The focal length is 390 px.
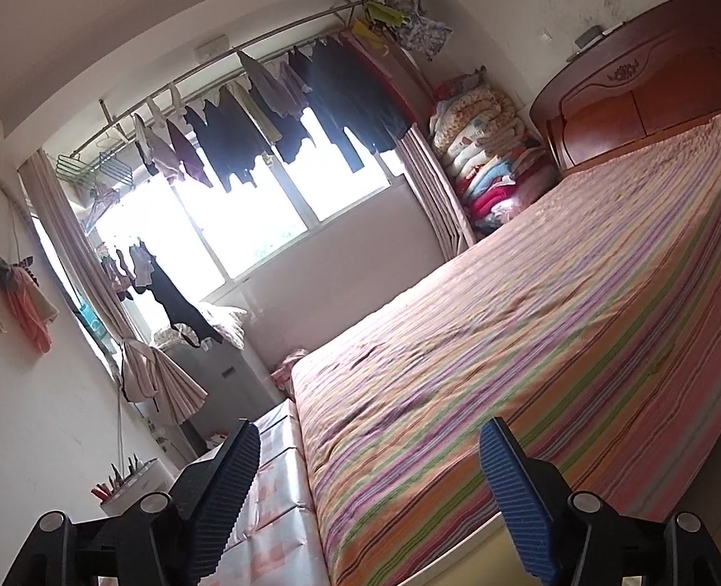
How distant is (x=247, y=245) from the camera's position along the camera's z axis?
2.899 m

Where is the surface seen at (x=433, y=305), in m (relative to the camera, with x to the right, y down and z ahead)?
(0.219, 0.035, 1.145)

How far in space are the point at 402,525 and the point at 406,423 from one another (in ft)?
0.616

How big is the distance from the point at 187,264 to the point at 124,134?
114.0 centimetres

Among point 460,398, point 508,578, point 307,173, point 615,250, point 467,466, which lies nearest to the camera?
point 508,578

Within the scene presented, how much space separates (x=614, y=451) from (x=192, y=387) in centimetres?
195.7

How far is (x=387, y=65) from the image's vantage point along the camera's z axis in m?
2.914

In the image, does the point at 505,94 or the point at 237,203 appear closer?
the point at 505,94

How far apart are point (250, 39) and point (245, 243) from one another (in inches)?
63.54

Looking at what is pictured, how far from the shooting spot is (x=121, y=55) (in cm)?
140.9

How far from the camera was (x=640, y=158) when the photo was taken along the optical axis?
131.1 centimetres

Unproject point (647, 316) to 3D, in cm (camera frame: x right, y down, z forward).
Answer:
(39.9, 2.2, 42.7)

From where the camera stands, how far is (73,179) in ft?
6.635

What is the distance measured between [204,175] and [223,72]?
0.796 meters

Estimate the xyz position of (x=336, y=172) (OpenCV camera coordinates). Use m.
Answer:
(-0.198, -0.994, 3.065)

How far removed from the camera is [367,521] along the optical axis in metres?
0.365

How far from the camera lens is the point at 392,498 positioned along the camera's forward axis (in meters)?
0.376

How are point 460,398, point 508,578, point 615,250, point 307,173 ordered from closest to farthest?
point 508,578, point 460,398, point 615,250, point 307,173

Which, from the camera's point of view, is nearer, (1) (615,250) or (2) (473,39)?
(1) (615,250)

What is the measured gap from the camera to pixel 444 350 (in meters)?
0.708

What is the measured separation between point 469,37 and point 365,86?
0.868 meters

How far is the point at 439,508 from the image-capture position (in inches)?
13.65

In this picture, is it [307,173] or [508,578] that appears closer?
[508,578]
